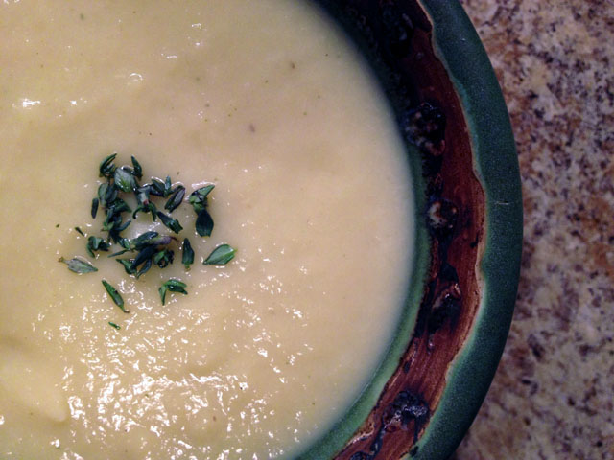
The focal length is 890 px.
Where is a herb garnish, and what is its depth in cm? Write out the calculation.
Position in the image: (149, 240)
Endpoints: (93, 203), (229, 261)
Size in pixels = sqrt((229 - 93)**2 + (261 - 203)**2) = 148 px
True size ~ 2.9 cm
Distance = focal length * true size / size in pixels = 890 * 2.9 / 148 = 17.4 cm
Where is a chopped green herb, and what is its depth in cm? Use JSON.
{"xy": [79, 264], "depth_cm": 17.3}
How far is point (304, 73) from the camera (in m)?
0.174
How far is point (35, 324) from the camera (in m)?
0.174
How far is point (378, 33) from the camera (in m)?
0.172
